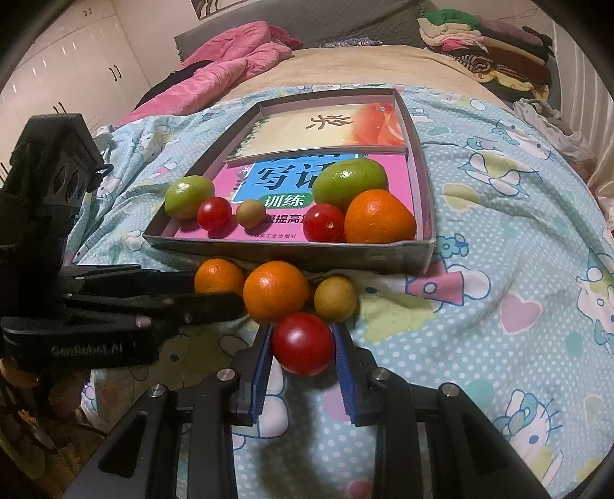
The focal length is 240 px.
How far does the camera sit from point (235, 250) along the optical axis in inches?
5.69

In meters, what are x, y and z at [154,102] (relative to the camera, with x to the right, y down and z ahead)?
(-0.441, -0.489, 0.453)

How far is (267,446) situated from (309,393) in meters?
0.042

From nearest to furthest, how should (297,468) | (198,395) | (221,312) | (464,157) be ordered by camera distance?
(198,395)
(297,468)
(221,312)
(464,157)

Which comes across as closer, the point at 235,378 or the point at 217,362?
the point at 235,378

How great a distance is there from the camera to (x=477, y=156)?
164 millimetres

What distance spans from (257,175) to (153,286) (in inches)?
5.85

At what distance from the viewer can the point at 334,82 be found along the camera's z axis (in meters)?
0.401

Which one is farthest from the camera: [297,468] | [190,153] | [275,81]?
[275,81]

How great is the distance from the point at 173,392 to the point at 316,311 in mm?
88

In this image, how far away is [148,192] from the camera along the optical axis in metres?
0.271

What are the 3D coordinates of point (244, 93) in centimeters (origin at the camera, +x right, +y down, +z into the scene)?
(-16.5, -48.0, 49.8)

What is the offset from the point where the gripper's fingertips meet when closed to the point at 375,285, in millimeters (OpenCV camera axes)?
(39, -27, 2)

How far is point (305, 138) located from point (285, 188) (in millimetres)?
81

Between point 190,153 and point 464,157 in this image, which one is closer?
point 464,157

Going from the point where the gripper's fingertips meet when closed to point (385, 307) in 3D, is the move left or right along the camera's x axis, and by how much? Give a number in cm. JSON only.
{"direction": "right", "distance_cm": 4.6}

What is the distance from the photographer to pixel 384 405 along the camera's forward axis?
64mm

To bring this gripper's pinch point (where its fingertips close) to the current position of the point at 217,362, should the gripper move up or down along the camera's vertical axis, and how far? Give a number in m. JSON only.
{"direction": "down", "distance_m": 0.024}

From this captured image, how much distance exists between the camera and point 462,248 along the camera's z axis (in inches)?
5.31

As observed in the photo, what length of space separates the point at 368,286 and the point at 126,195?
37.7cm

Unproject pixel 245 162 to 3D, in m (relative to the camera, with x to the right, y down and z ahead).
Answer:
(-0.069, -0.123, 0.246)

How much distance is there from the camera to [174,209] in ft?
0.611

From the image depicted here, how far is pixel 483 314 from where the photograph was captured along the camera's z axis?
103 mm

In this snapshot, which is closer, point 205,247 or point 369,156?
point 205,247

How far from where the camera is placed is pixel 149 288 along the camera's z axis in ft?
0.473

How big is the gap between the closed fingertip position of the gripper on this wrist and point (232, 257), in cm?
7.1

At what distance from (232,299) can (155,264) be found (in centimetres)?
10.0
